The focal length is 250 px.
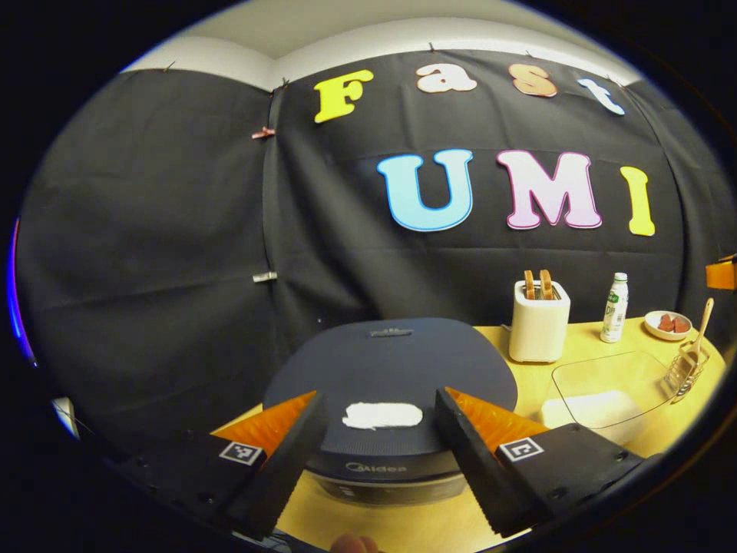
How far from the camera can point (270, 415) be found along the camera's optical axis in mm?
102

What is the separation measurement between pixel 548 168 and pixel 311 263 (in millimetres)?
941

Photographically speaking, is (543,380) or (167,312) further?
(167,312)

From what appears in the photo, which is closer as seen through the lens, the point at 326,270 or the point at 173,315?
the point at 173,315

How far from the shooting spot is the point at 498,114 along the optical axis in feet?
1.920

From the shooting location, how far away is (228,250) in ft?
2.581

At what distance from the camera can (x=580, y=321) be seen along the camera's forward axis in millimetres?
578

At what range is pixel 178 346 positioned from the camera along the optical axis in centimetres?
57.2

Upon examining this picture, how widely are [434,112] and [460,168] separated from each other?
0.282 m

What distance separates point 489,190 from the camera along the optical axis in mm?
663

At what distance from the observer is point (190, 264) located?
64.9 cm

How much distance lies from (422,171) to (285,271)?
675 mm

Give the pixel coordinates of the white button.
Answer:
(381, 416)

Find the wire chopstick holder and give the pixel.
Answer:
(685,372)

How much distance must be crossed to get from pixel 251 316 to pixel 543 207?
1109mm

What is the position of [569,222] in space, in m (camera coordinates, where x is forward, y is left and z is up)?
(0.565, -0.629, 0.198)

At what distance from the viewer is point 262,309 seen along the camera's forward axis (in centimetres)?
90.7

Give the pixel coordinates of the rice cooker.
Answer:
(388, 360)

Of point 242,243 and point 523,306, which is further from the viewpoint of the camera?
point 242,243

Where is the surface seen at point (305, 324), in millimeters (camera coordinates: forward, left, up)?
(979, 264, -225)
